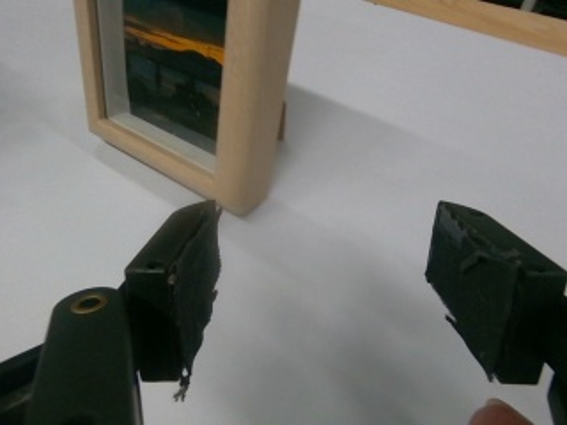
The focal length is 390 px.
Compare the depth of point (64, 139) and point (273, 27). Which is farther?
point (64, 139)
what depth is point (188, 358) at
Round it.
8 cm
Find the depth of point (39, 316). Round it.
18 cm
